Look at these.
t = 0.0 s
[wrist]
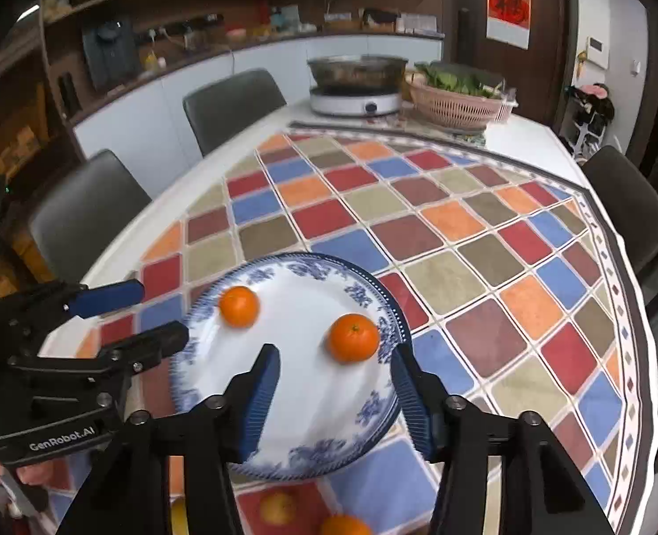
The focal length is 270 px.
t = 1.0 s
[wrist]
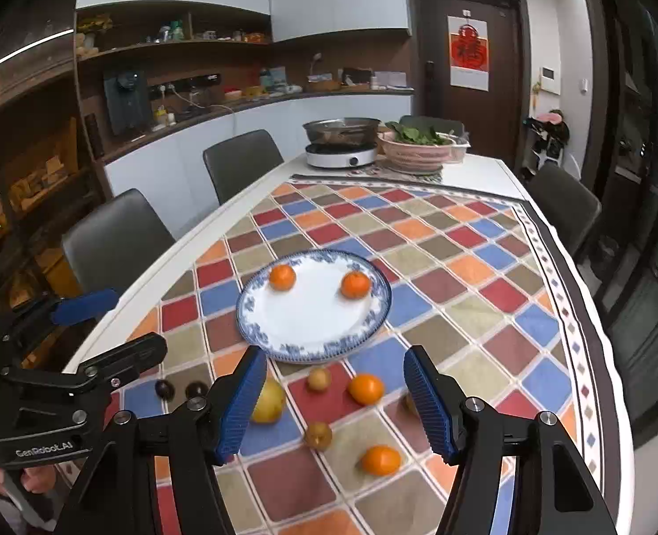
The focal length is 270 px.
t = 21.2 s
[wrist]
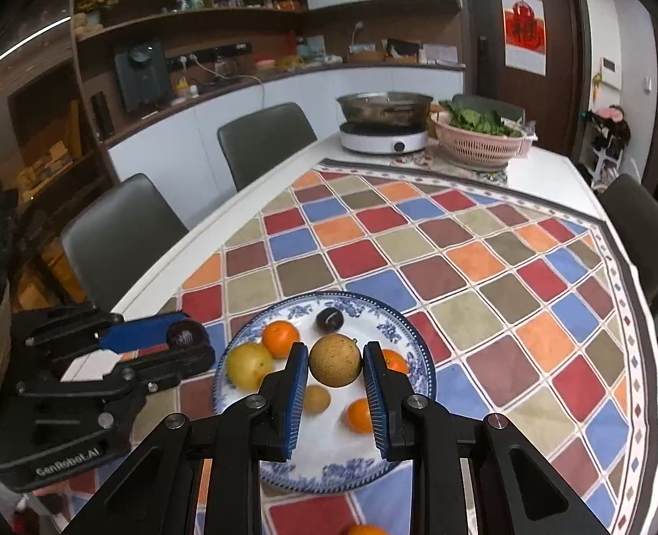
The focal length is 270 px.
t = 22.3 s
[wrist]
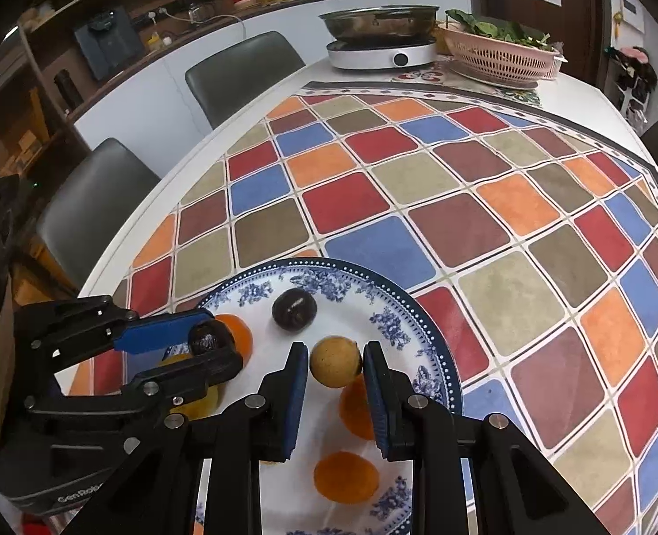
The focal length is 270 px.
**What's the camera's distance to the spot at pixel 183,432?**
around 2.4 inches

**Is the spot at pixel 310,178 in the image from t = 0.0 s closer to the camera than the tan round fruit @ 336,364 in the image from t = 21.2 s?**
no

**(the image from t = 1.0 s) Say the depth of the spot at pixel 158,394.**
around 10.2 inches

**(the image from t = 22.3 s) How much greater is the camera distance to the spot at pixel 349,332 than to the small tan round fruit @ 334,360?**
around 2.4 inches

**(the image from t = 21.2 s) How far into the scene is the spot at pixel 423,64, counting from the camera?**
around 51.7 inches

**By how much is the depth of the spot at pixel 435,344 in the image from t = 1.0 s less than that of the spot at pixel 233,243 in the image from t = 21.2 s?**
5.6 inches

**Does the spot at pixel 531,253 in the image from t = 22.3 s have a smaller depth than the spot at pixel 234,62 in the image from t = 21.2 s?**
yes

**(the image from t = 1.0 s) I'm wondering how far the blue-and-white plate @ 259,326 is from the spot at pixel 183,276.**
around 9.0 inches

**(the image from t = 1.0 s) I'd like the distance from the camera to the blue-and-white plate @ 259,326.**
around 13.8 inches

